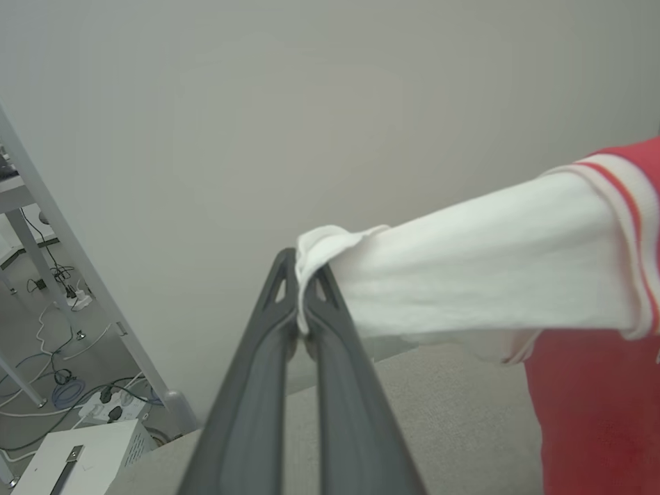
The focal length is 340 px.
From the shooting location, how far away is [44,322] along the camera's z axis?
5.040 ft

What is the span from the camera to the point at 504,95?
628 millimetres

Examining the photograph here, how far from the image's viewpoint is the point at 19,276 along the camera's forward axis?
2.087 m

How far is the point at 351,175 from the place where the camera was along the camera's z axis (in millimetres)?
609

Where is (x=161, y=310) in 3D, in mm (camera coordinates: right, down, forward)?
(-323, 121, 618)

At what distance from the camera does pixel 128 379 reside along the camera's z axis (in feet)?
3.524

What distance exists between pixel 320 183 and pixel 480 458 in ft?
1.443

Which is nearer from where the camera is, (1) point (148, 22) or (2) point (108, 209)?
(1) point (148, 22)

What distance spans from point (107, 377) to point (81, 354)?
259 mm

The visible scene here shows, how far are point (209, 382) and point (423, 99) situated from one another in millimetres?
711

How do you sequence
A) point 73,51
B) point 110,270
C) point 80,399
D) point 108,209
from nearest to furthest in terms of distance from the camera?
point 73,51 → point 108,209 → point 110,270 → point 80,399

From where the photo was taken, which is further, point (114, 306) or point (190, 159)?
point (114, 306)

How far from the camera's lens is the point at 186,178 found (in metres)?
0.526

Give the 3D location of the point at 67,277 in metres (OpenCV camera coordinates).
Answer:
(-1.544, 0.178, 1.805)

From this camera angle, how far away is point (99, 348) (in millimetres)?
1281

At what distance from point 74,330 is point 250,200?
1358 mm

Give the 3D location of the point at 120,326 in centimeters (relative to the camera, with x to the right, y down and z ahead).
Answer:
(-40.0, 15.3, 60.6)

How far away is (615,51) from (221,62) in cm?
71.2

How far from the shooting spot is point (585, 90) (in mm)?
670

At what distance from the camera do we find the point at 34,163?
0.448 metres

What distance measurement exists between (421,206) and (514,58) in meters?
0.293

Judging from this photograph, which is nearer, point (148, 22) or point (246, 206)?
point (148, 22)

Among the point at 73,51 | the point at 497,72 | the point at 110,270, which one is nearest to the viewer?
the point at 73,51
